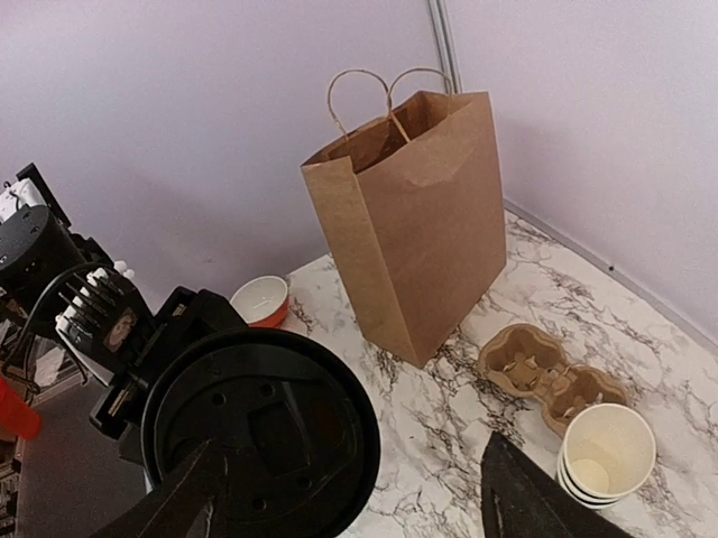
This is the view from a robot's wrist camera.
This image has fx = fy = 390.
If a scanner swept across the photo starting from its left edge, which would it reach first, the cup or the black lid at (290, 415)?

the black lid

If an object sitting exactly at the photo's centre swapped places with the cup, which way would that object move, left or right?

right

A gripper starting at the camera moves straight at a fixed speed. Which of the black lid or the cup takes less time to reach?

the black lid

